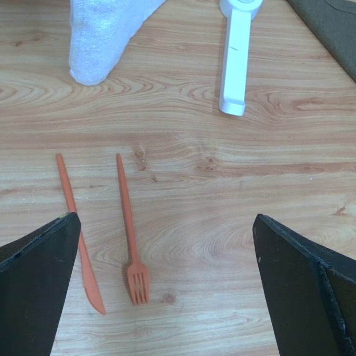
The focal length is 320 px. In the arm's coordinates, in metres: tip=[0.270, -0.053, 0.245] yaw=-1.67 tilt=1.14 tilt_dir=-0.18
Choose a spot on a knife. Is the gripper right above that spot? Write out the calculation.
Knife: pixel (88, 275)
Where the gripper would land: (130, 247)
Offset right in the picture: about -0.045 m
Offset up in the picture: about -0.033 m
Picture right, in the arm's axes = (cos(yaw), sin(yaw)) = (cos(-1.67), sin(-1.67)) = (-0.099, -0.995)
Picture up, in the arm's axes = (-sin(yaw), cos(yaw)) = (0.995, -0.099)
Move = offset right * picture right + offset up * picture up = -0.045 * (-0.099, -0.995) + (-0.033) * (0.995, -0.099) = (-0.028, 0.048) m
New position = tip + move = (0.270, -0.053) + (-0.028, 0.048) = (0.242, -0.005) m
Distance to move = sqrt((-0.028)^2 + 0.048^2) = 0.056 m
Lined up (within 0.02 m)? 0.056 >= 0.02, so no
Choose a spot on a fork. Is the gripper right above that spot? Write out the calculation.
Fork: pixel (127, 223)
Where the gripper would land: (130, 247)
Offset right in the picture: about -0.005 m
Offset up in the picture: about 0.027 m
Picture right, in the arm's axes = (cos(yaw), sin(yaw)) = (cos(-1.67), sin(-1.67)) = (-0.099, -0.995)
Picture up, in the arm's axes = (-sin(yaw), cos(yaw)) = (0.995, -0.099)
Move = offset right * picture right + offset up * picture up = -0.005 * (-0.099, -0.995) + 0.027 * (0.995, -0.099) = (0.027, 0.002) m
New position = tip + move = (0.270, -0.053) + (0.027, 0.002) = (0.297, -0.051) m
Distance to move = sqrt(0.027^2 + 0.002^2) = 0.027 m
Lined up (within 0.02 m)? 0.027 >= 0.02, so no
